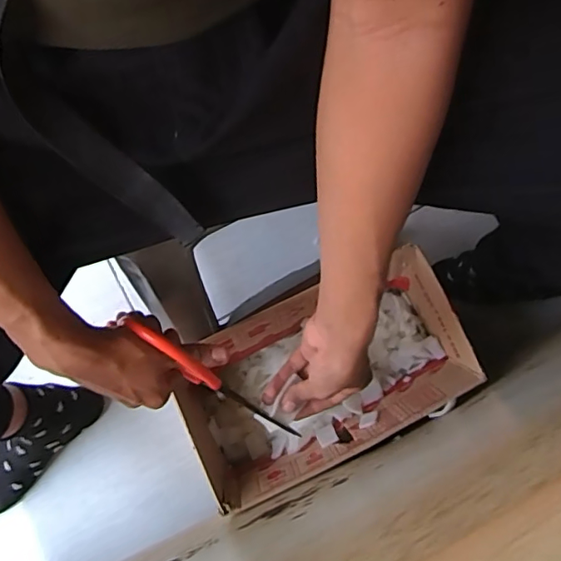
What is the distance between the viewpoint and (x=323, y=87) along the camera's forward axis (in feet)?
1.045

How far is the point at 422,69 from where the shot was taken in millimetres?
272

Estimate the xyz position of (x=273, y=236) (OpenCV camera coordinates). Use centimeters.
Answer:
(-1.2, -7.1, 86.0)

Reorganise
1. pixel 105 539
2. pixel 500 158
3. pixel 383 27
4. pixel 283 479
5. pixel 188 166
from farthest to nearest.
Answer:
pixel 105 539
pixel 283 479
pixel 500 158
pixel 188 166
pixel 383 27

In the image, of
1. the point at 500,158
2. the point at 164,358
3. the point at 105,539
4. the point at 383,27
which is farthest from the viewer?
the point at 105,539

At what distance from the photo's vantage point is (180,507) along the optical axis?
29.42 inches

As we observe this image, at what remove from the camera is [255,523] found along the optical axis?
448 mm

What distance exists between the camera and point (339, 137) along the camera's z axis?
316 mm

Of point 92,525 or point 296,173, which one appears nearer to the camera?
point 296,173

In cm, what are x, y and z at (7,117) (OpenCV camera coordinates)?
(-15.1, -9.0, 29.2)

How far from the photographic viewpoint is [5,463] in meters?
0.721

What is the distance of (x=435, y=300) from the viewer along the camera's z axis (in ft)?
1.962

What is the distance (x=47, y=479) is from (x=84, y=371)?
1.592 ft

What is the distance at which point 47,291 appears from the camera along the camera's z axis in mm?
355

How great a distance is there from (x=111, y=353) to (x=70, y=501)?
496mm

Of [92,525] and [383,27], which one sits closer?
[383,27]

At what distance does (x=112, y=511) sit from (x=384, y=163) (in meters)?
0.677

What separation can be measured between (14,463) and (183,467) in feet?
0.744

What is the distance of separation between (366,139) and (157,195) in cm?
13.2

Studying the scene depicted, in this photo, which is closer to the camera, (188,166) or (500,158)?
(188,166)

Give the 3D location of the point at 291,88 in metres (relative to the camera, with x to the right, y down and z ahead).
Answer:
(0.007, -0.117, 0.322)

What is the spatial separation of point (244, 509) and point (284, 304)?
0.213 meters

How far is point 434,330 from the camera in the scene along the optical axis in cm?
62.1
